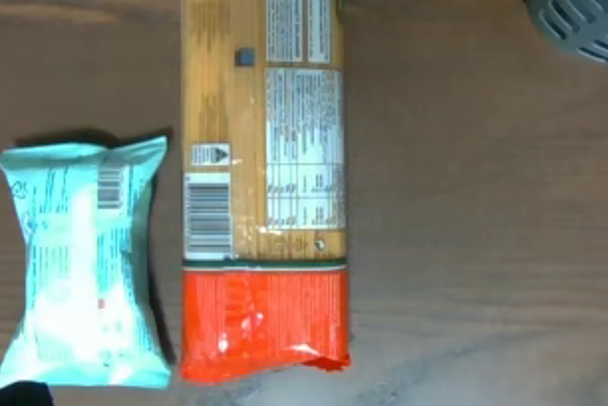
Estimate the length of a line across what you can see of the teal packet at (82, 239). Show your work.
Physical size ≈ 12.2 cm
Opposite edges: (82, 144), (84, 385)
Size in pixels = √((84 − 82)² + (385 − 144)²) = 241 px
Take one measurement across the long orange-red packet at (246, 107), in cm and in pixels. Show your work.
Physical size ≈ 8.0 cm
Opposite edges: (185, 107), (342, 107)
Size in pixels = 342 − 185 = 157 px
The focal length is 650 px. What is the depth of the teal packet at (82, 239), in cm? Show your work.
Distance from the camera = focal length × physical size / size in pixels = 650 × 12.2 / 241 = 32.9 cm
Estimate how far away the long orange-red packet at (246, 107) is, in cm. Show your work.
Distance from the camera = focal length × physical size / size in pixels = 650 × 8.0 / 157 = 33.1 cm
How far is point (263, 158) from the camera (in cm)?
32.0
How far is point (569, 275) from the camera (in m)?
0.357
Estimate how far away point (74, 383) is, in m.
0.329
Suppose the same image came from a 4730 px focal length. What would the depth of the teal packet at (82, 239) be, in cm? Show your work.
Distance from the camera = focal length × physical size / size in pixels = 4730 × 12.2 / 241 = 239.4 cm
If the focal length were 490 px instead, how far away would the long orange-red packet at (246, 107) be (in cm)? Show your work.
Distance from the camera = focal length × physical size / size in pixels = 490 × 8.0 / 157 = 25.0 cm
